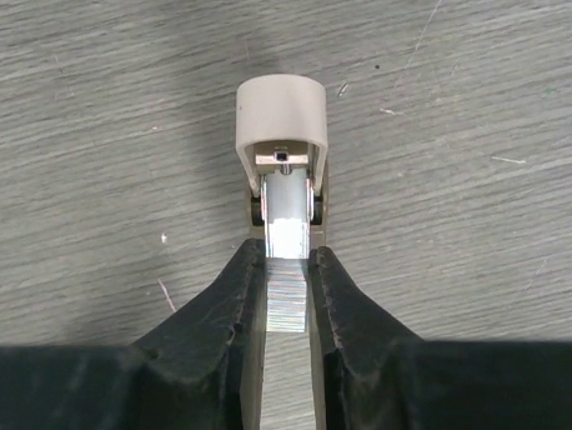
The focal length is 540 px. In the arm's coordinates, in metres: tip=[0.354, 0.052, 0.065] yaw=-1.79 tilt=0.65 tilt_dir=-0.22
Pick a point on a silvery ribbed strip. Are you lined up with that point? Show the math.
Silvery ribbed strip: pixel (285, 290)
Going straight down, the gripper lands at: (287, 257)
Error right in the picture ≈ -0.001 m
Error up in the picture ≈ -0.009 m
Picture right, in the arm's axes = (cos(yaw), sin(yaw)) = (cos(-1.79), sin(-1.79)) = (-0.217, -0.976)
Picture up, in the arm's axes = (-sin(yaw), cos(yaw)) = (0.976, -0.217)
Move = error right × picture right + error up × picture up = -0.001 × (-0.217, -0.976) + (-0.009) × (0.976, -0.217) = (-0.009, 0.003) m
New position = tip + move = (0.354, 0.052) + (-0.009, 0.003) = (0.345, 0.055) m
Distance to move = √((-0.009)² + 0.003²) = 0.009 m
Lined up (within 0.02 m)? 0.009 < 0.02, so yes
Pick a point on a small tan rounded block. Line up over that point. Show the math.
Small tan rounded block: pixel (281, 121)
Going straight down, the gripper lands at: (287, 257)
Error right in the picture ≈ 0.000 m
Error up in the picture ≈ 0.039 m
Picture right, in the arm's axes = (cos(yaw), sin(yaw)) = (cos(-1.79), sin(-1.79)) = (-0.217, -0.976)
Picture up, in the arm's axes = (-sin(yaw), cos(yaw)) = (0.976, -0.217)
Move = error right × picture right + error up × picture up = 0.000 × (-0.217, -0.976) + 0.039 × (0.976, -0.217) = (0.038, -0.008) m
New position = tip + move = (0.354, 0.052) + (0.038, -0.008) = (0.392, 0.044) m
Distance to move = √(0.038² + (-0.008)²) = 0.039 m
Lined up already (within 0.02 m)? 0.039 ≥ 0.02, so no
